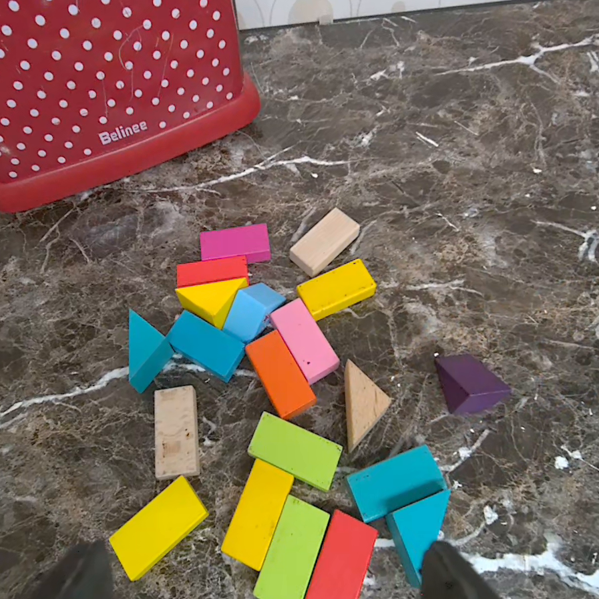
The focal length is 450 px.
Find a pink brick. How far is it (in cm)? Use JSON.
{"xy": [294, 322], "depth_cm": 35.4}
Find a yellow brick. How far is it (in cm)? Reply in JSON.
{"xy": [173, 514], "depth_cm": 30.0}
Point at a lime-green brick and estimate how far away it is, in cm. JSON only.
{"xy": [302, 522], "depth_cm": 29.1}
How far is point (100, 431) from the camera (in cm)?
34.3
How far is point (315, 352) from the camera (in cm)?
34.2
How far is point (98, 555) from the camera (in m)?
0.090
